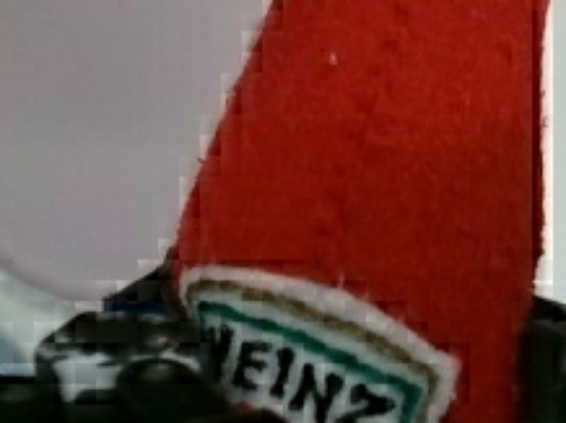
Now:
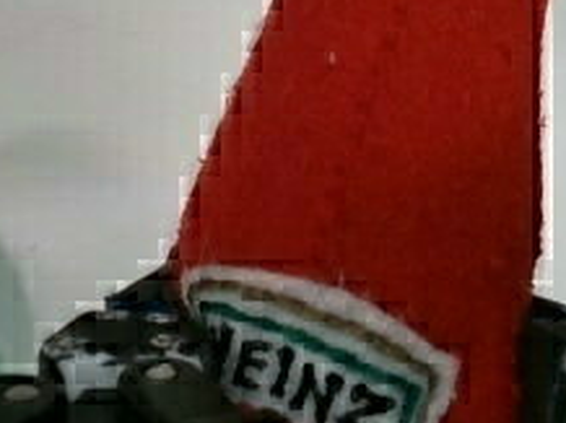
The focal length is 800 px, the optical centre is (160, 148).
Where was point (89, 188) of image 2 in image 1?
out of view
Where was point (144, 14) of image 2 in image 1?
out of view
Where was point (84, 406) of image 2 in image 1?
on the gripper
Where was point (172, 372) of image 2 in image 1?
on the gripper
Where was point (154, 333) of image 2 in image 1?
on the gripper
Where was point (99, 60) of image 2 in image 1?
out of view
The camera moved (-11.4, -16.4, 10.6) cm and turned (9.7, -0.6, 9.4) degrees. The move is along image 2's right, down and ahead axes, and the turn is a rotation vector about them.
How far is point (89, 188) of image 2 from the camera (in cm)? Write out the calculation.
Match in image 1: out of view, so can't triangulate
Estimated depth ≈ 37.0 cm
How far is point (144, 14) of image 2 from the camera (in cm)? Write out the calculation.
Match in image 1: out of view, so can't triangulate
Estimated depth ≈ 38.0 cm
